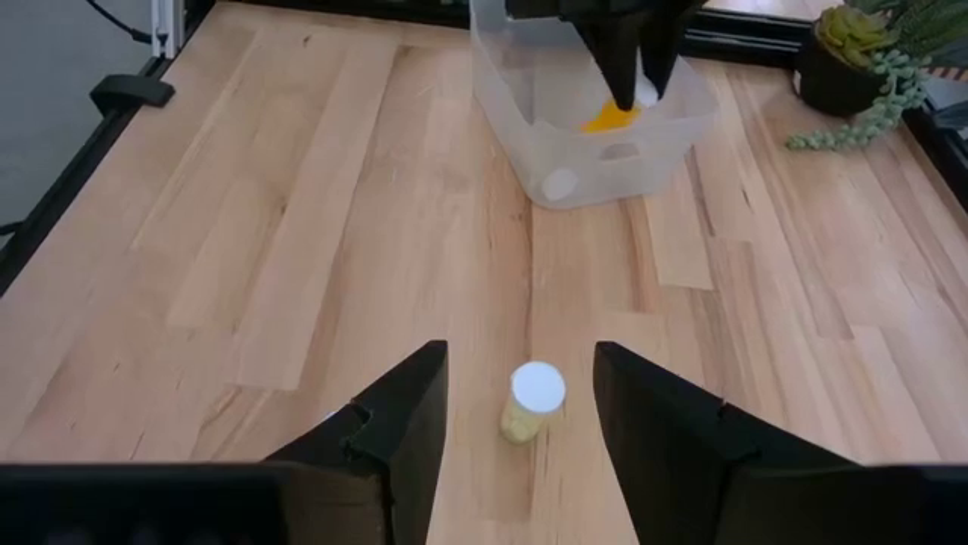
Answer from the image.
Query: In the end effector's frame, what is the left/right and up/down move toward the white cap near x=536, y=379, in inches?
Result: 0.6 inches right and 3.0 inches down
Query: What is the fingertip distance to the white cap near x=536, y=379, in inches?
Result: 5.3 inches
